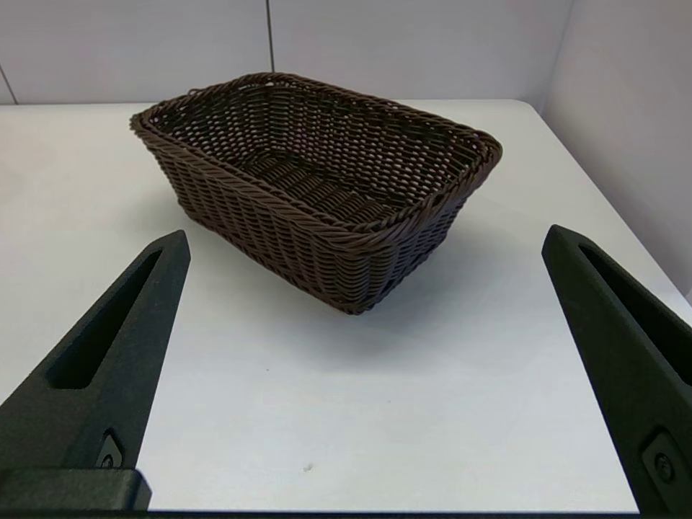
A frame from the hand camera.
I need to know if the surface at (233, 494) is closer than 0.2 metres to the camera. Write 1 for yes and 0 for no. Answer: 0
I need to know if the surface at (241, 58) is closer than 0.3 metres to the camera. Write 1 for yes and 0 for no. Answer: 0
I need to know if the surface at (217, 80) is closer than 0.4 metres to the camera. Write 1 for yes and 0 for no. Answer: 0
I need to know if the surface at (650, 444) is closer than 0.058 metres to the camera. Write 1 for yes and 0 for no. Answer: 0
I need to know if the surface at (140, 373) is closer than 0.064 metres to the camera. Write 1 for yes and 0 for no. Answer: 0
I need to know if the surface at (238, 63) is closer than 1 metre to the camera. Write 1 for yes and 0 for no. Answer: 1
